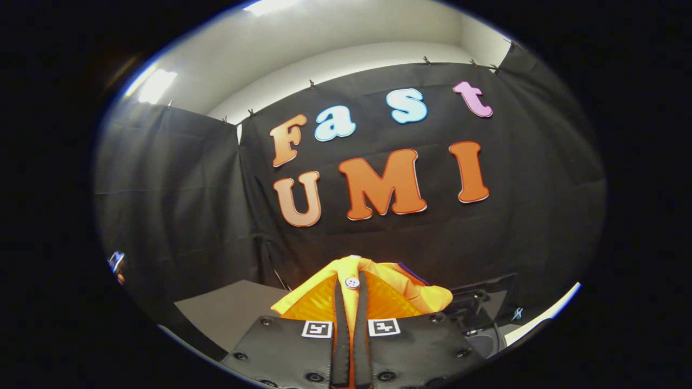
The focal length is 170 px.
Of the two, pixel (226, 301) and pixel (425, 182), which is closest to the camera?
Pixel (226, 301)

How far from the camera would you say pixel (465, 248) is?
25.3 in

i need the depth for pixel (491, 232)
23.7 in

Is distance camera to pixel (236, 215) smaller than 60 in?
Yes

